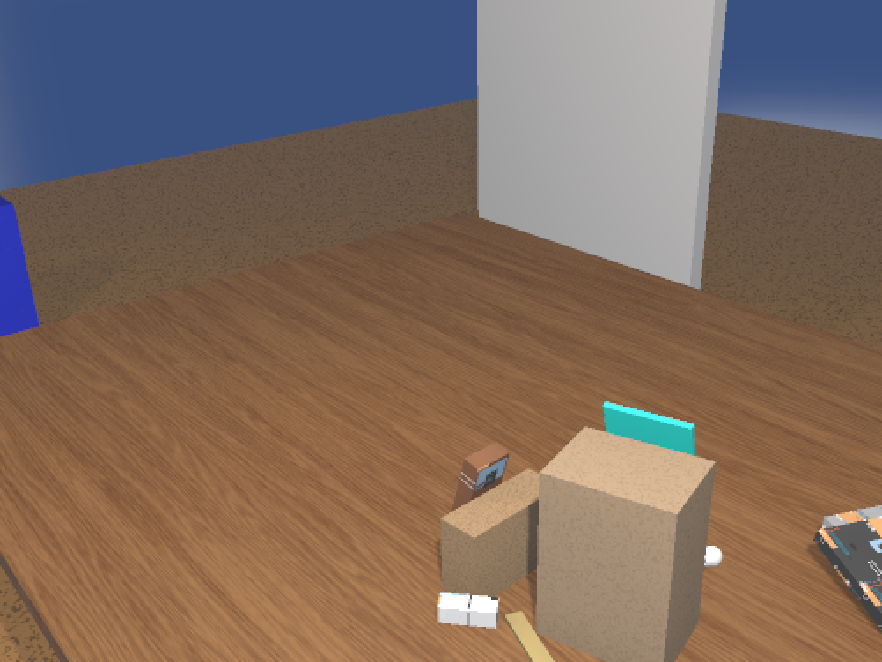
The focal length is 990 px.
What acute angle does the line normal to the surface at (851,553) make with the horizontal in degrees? 75 degrees.
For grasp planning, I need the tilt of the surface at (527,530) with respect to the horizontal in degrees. 90 degrees.
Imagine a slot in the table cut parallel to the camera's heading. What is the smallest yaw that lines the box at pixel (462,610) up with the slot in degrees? 81 degrees.
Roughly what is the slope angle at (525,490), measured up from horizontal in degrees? 0 degrees.
